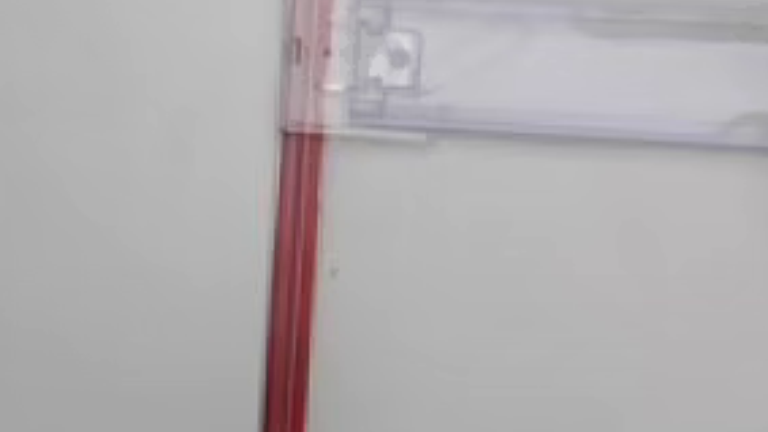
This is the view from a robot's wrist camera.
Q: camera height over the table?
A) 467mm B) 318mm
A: B)
